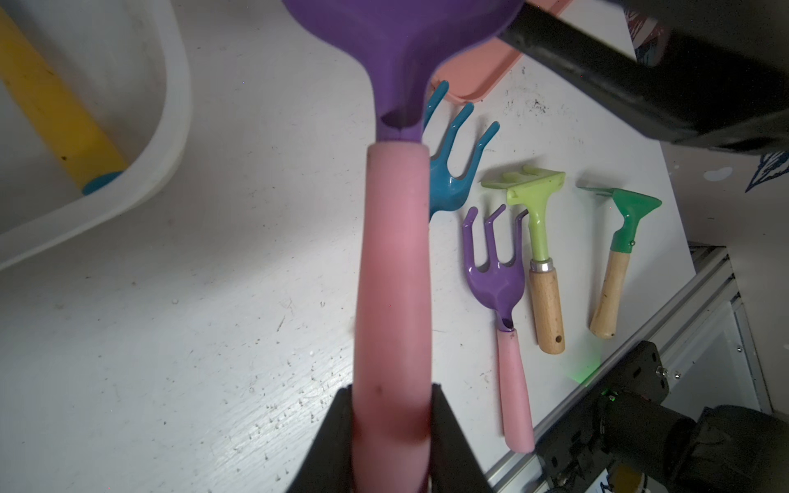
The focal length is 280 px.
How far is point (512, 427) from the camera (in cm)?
25.1
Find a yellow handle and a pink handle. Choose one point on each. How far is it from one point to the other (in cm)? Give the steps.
Yellow handle: pixel (604, 321), depth ≈ 29.3 cm
Pink handle: pixel (516, 411), depth ≈ 24.9 cm
Offset in the image plane ≈ 13.0 cm
Depth offset = 29.3 − 24.9 = 4.4 cm
Total distance = √(offset in the image plane² + depth offset²) = √(13.0² + 4.4²) = 13.7 cm
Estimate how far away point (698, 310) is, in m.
0.382
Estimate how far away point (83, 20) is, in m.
0.166
